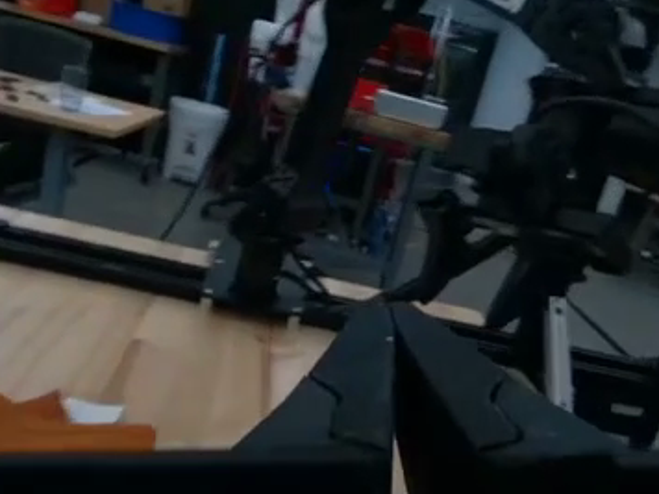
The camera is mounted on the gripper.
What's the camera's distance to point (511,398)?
6.9cm
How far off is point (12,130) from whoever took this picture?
245.9cm
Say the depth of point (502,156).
43.0cm
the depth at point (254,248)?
74.2cm
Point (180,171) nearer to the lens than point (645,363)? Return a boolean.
false
